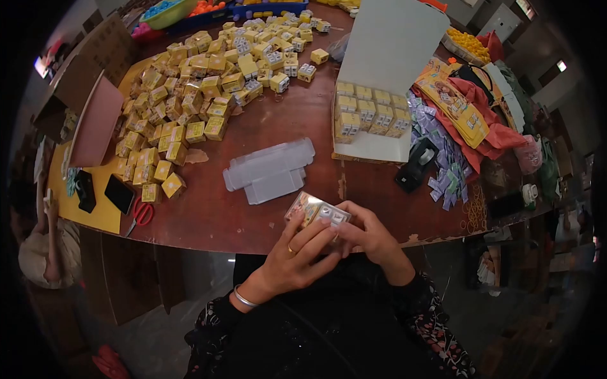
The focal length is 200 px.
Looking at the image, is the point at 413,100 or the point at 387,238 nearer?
the point at 387,238

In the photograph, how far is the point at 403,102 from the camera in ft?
1.482

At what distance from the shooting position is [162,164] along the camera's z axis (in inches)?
15.75

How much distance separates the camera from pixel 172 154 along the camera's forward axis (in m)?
0.397

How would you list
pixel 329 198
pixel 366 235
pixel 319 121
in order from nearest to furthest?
1. pixel 366 235
2. pixel 329 198
3. pixel 319 121

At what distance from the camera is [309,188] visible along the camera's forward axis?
45.1 centimetres

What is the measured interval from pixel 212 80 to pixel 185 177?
0.255 m

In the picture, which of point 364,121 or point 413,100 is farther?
point 413,100

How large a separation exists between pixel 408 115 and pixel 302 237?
427mm

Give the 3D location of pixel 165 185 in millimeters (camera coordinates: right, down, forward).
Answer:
(-337, -11, 392)

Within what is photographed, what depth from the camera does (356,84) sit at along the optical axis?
447 millimetres

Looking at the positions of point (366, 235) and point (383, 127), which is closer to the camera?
point (366, 235)

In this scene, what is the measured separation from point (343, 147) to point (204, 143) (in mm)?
367

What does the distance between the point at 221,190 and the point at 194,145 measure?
0.162m

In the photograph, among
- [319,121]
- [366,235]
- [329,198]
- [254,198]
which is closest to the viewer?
[366,235]

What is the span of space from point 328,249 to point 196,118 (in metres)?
0.469

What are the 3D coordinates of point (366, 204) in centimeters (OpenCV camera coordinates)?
(15.5, 3.7, 46.6)

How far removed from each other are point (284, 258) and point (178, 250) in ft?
2.908

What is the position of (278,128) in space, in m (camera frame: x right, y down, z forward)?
(-0.067, -0.161, 0.495)

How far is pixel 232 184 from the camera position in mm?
416

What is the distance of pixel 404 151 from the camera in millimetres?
469

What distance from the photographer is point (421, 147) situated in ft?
1.486

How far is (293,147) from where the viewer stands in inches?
17.50
